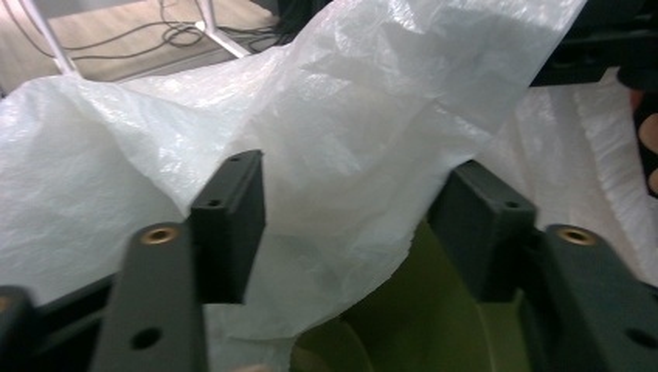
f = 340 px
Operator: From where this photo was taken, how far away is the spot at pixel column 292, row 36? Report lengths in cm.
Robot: I'd estimate 188.0 cm.
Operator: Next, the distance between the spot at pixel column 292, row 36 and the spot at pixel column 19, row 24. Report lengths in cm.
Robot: Looks like 147.5 cm.
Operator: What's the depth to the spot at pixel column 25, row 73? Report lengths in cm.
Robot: Roughly 154.6 cm from the viewpoint.
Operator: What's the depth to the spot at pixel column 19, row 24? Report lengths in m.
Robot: It's roughly 1.818 m from the lens.
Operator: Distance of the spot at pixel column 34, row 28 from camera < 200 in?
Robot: yes
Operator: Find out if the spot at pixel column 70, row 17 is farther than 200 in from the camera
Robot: no
